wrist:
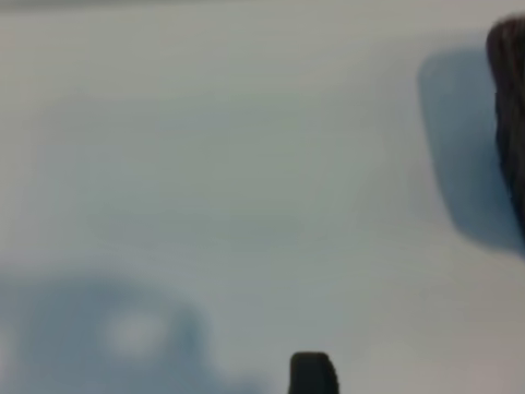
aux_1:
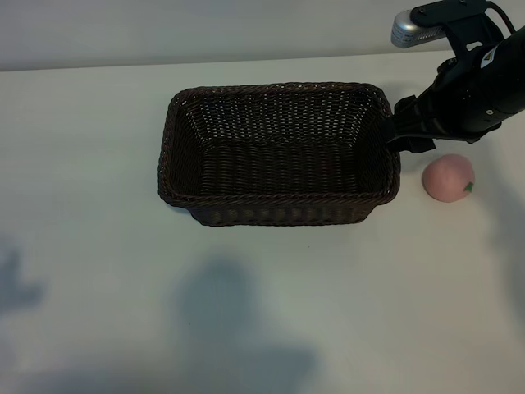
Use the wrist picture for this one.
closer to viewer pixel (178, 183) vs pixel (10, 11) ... Pixel (178, 183).
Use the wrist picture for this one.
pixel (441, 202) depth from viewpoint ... 430 millimeters.
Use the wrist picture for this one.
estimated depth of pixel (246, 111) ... 469 millimeters.
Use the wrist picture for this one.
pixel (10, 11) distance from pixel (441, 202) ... 426 millimeters.
